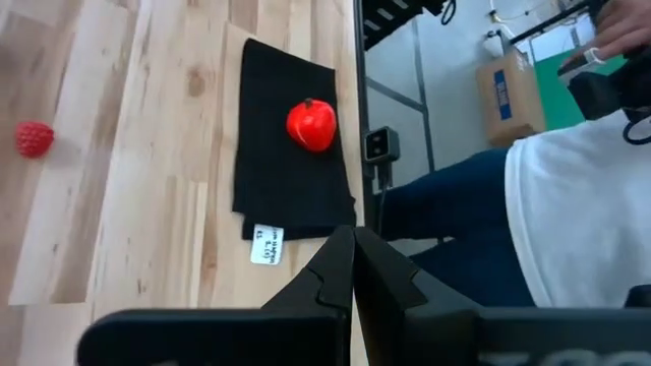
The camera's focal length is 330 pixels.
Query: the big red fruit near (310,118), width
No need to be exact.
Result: approximately 6 cm
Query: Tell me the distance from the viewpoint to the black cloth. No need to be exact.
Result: approximately 39 cm
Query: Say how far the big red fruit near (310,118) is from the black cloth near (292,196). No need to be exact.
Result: approximately 9 cm
